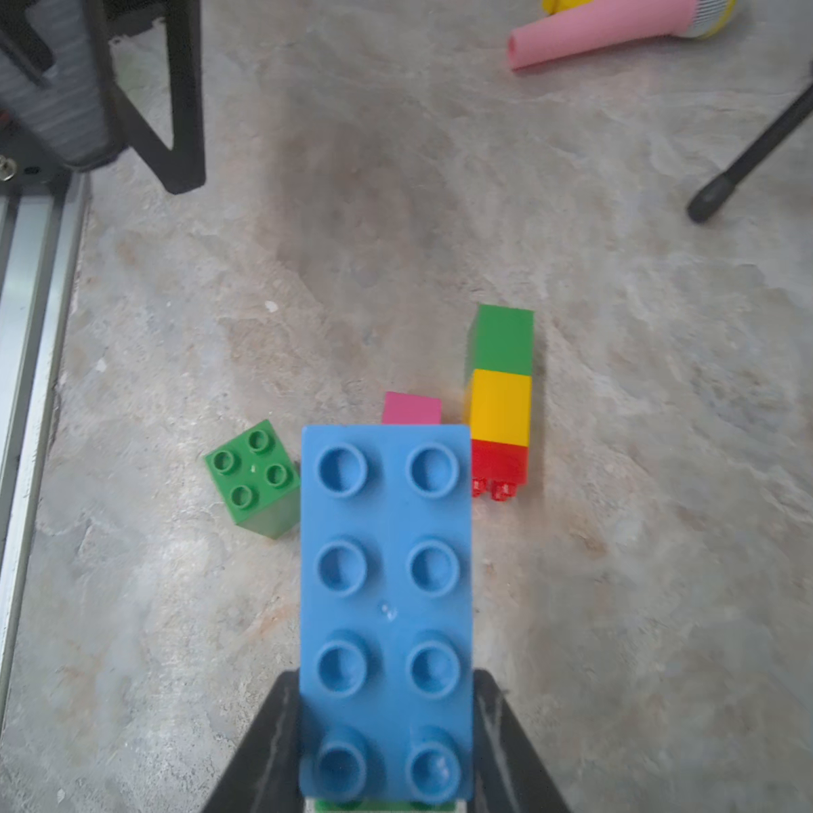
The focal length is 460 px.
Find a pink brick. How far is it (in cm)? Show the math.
Pixel: (406, 408)
Edge pixels: (384, 408), (440, 408)
Apparent size = 440 − 384 = 56 px
Actual size ≈ 3.2 cm
Depth = focal length × actual size ÷ apparent size = 460 × 3.2 ÷ 56 = 26.3 cm
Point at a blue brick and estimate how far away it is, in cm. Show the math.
Pixel: (383, 478)
Edge pixels: (301, 614), (471, 614)
Apparent size = 471 − 301 = 170 px
Actual size ≈ 3.2 cm
Depth = focal length × actual size ÷ apparent size = 460 × 3.2 ÷ 170 = 8.7 cm
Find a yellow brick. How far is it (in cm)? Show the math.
Pixel: (496, 410)
Edge pixels: (494, 441), (504, 373)
Apparent size = √((504 − 494)² + (441 − 373)²) = 69 px
Actual size ≈ 3.7 cm
Depth = focal length × actual size ÷ apparent size = 460 × 3.7 ÷ 69 = 24.7 cm
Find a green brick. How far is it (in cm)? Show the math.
Pixel: (501, 343)
Edge pixels: (499, 371), (502, 306)
Apparent size = √((502 − 499)² + (371 − 306)²) = 65 px
Actual size ≈ 3.8 cm
Depth = focal length × actual size ÷ apparent size = 460 × 3.8 ÷ 65 = 26.9 cm
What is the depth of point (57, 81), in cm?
12.0
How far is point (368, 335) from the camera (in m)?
0.302
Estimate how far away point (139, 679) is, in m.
0.241
